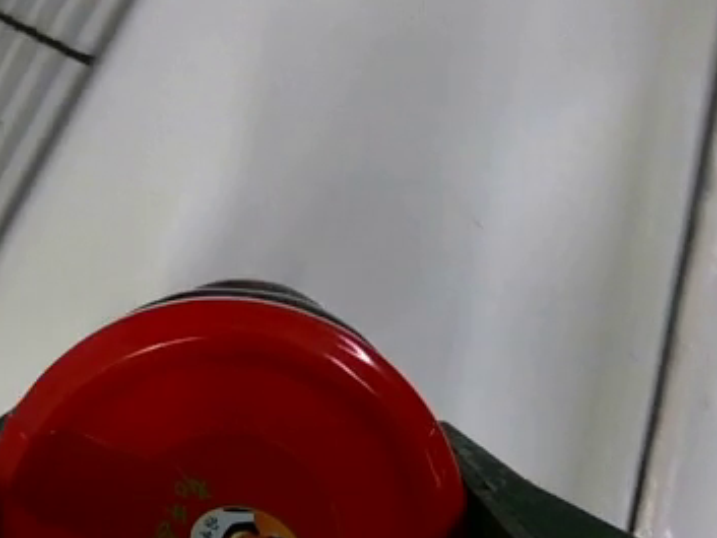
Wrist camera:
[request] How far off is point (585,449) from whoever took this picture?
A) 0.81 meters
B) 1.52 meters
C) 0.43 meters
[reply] C
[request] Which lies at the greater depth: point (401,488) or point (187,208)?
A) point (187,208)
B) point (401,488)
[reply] A
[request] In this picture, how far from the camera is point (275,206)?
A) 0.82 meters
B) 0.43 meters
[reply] B
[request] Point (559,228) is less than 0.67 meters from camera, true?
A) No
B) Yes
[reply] B
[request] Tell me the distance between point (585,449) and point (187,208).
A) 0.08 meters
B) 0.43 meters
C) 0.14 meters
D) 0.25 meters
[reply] D
